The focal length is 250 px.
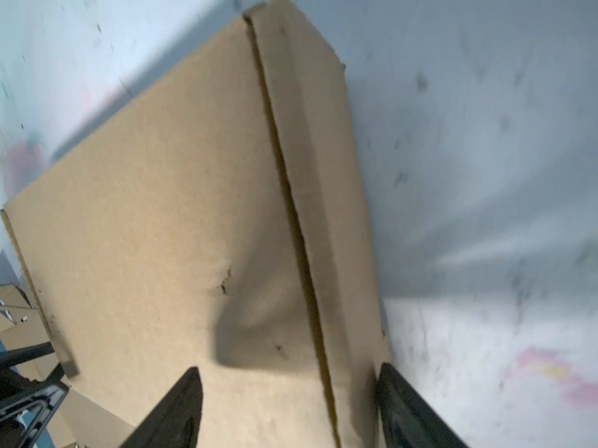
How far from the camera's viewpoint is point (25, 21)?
20.5cm

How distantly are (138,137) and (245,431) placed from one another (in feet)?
0.40

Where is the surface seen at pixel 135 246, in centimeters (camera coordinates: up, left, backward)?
(-1.0, 7.6, -11.2)

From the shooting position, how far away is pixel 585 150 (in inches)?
3.27

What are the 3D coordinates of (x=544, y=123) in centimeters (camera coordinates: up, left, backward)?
(3.0, -7.7, -8.6)

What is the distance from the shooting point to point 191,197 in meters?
0.09

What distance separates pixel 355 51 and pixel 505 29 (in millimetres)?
46

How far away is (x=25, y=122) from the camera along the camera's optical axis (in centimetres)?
25.1

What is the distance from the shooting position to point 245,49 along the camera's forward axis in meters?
0.07

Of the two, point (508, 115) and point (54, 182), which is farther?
point (54, 182)

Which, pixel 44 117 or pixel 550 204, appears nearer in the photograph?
pixel 550 204

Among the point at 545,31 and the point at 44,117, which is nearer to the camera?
the point at 545,31

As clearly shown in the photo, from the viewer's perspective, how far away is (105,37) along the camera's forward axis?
0.17 m

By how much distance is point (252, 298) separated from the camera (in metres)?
0.08

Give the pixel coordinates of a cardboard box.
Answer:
(259, 313)

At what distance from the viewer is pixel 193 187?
0.284 feet

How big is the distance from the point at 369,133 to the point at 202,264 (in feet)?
0.27

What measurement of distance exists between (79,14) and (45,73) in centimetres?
7.6
